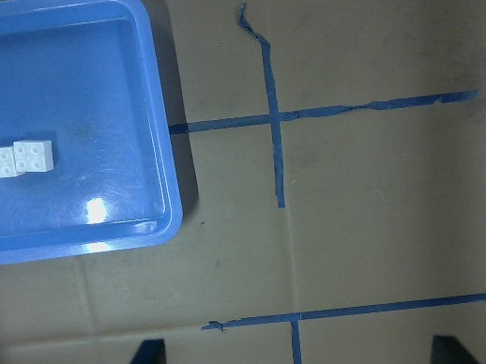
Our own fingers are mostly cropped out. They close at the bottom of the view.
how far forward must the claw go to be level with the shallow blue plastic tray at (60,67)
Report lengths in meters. 0.315 m.
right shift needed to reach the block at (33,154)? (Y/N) N.
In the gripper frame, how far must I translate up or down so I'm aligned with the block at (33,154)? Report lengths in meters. Up: 0.067 m.
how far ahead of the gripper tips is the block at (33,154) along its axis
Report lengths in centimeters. 30.8 cm.
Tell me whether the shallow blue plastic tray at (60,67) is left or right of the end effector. Left.
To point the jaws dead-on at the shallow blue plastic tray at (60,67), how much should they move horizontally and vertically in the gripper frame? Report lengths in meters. Left: 0.228 m, up: 0.159 m.
